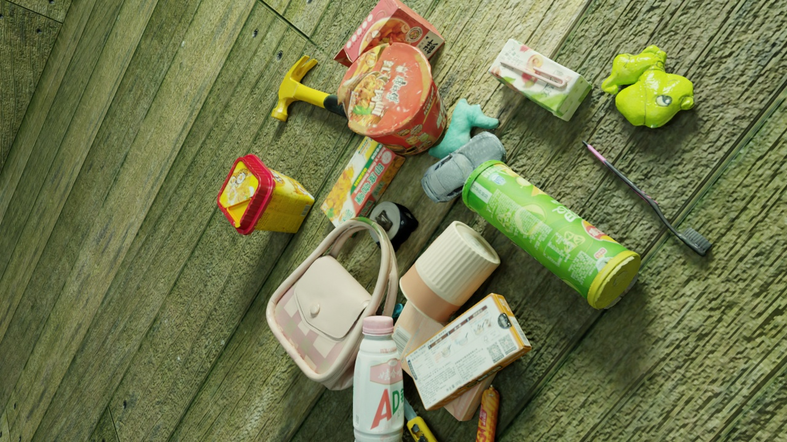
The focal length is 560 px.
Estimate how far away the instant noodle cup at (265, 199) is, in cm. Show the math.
Endpoints: (224, 180), (300, 227)
Physical span ~ 15.2 cm
Apparent span = sqrt((300 - 224)**2 + (227 - 180)**2) = 89 px
Distance = focal length * physical span / apparent span = 560 * 15.2 / 89 = 95.6 cm
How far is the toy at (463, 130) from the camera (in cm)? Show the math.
Endpoints: (474, 104), (442, 158)
Physical span ~ 8.7 cm
Apparent span = sqrt((474 - 442)**2 + (158 - 104)**2) = 63 px
Distance = focal length * physical span / apparent span = 560 * 8.7 / 63 = 77.3 cm
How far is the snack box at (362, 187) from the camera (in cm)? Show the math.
Endpoints: (385, 147), (334, 225)
Physical span ~ 14.8 cm
Apparent span = sqrt((385 - 334)**2 + (225 - 147)**2) = 93 px
Distance = focal length * physical span / apparent span = 560 * 14.8 / 93 = 89.1 cm
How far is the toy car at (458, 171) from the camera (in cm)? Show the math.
Endpoints: (426, 194), (501, 142)
Physical span ~ 12.1 cm
Apparent span = sqrt((501 - 426)**2 + (194 - 142)**2) = 91 px
Distance = focal length * physical span / apparent span = 560 * 12.1 / 91 = 74.5 cm
